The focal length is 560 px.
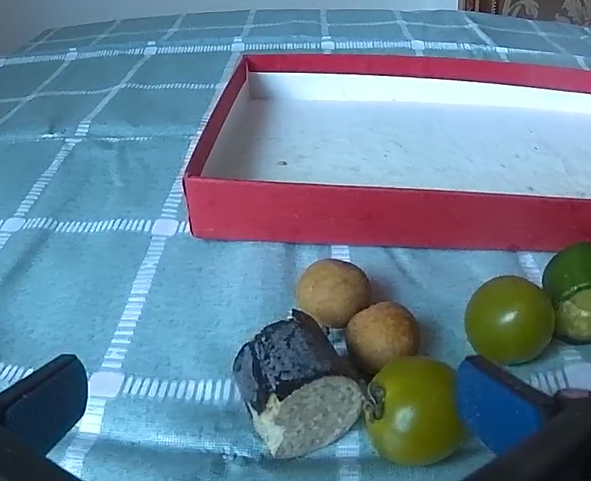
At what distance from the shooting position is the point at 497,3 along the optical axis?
2.866 ft

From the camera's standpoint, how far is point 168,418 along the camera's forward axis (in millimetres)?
184

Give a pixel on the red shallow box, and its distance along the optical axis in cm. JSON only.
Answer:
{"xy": [439, 222], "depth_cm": 24.7}

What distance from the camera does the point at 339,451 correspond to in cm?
17.3

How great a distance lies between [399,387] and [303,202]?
4.28 inches

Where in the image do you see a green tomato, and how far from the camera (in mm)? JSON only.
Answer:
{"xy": [414, 409], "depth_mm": 157}

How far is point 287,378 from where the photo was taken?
0.160 m

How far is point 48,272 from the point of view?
0.251 meters

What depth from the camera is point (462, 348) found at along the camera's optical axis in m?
0.210

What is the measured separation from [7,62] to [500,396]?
0.622 meters

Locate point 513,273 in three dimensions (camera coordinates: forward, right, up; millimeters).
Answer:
(248, 102, -16)

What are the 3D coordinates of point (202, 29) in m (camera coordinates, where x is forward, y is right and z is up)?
(0.614, -0.107, 0.245)

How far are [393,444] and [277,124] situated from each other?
258 mm

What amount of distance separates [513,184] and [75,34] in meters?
0.577

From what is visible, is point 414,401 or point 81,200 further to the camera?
point 81,200

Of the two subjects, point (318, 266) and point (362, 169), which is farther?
point (362, 169)

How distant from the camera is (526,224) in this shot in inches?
9.57

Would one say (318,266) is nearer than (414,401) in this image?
No

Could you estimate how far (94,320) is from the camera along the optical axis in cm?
22.6
